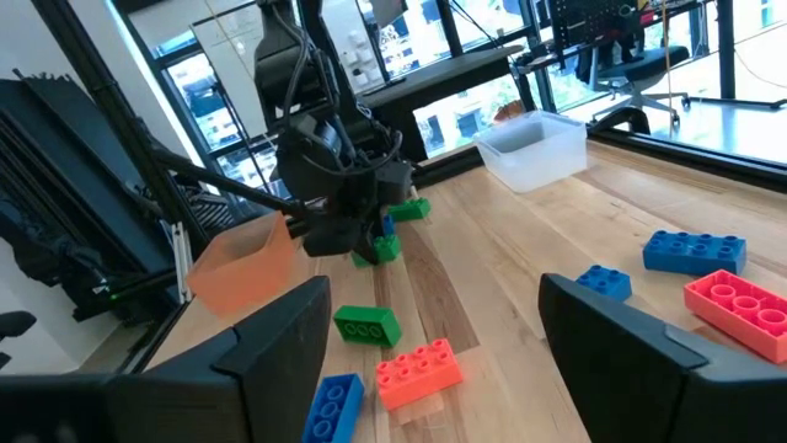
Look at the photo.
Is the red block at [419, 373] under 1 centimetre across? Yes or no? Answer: no
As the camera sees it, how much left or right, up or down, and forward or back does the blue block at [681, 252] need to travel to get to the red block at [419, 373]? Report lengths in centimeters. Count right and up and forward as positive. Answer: -21.7, -9.2, -1.6
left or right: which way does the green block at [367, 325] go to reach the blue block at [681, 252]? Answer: right
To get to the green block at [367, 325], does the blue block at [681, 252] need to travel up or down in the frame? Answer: down
